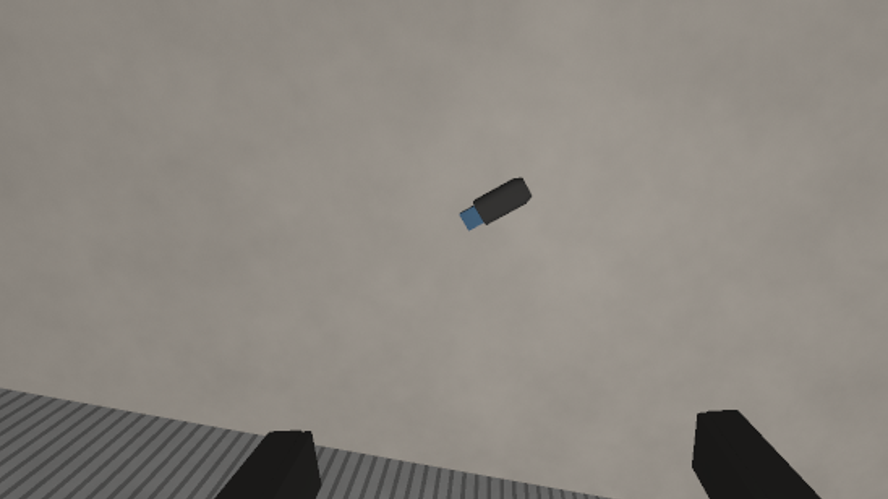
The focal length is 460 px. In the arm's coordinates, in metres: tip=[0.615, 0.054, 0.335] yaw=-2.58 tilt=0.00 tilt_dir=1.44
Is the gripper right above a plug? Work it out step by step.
Plug: pixel (496, 203)
Where the gripper would land: (498, 203)
Gap right in the picture ~ -0.002 m
Gap up in the picture ~ 0.001 m
Picture right, in the arm's axes = (cos(yaw), sin(yaw)) = (cos(-2.58), sin(-2.58)) = (-0.846, -0.533)
Picture up, in the arm's axes = (-sin(yaw), cos(yaw)) = (0.533, -0.846)
Move = gap right * picture right + gap up * picture up = -0.002 * (-0.846, -0.533) + 0.001 * (0.533, -0.846) = (0.002, 0.000) m
Target = tip + move = (0.615, 0.054) + (0.002, 0.000) = (0.617, 0.054) m
Length of the move = sqrt(0.002**2 + 0.000**2) = 0.002 m
Lined up (within 0.02 m)? 0.002 < 0.02, so yes
